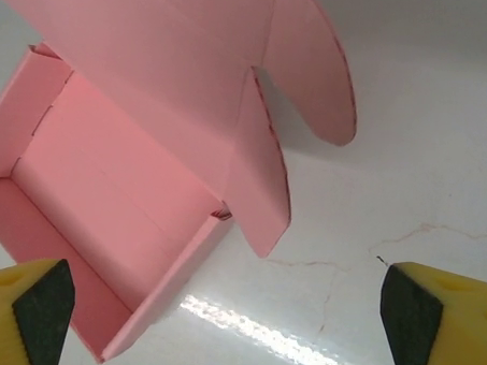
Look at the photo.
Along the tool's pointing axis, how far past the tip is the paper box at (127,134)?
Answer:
16.7 cm.
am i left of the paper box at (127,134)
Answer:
No.
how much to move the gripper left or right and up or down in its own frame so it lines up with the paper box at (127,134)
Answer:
6.2 cm to the left, 5.0 cm down.
